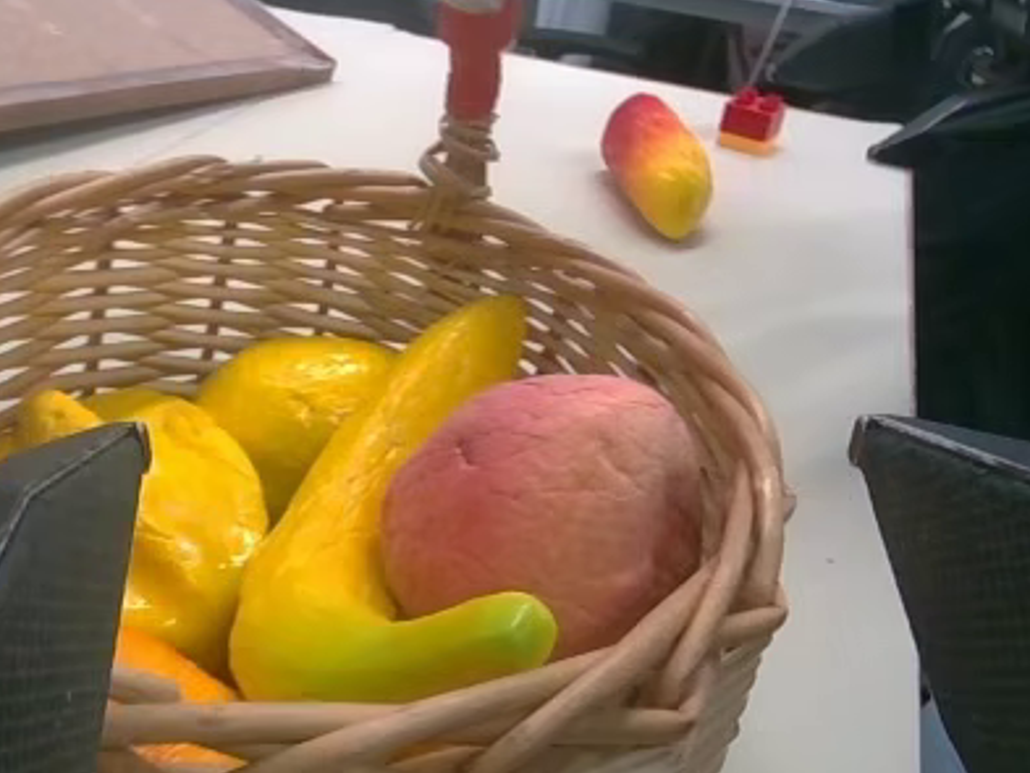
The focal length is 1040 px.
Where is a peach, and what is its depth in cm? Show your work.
Pixel: (556, 486)
Edge pixels: (383, 516), (701, 516)
Span in pixels = 701 - 383 = 318 px
Real span ≈ 6.1 cm
Distance = focal length · real span / span in pixels = 1040 · 6.1 / 318 = 19.9 cm
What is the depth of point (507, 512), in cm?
19.0
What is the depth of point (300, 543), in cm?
20.4
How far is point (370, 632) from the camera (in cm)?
17.5
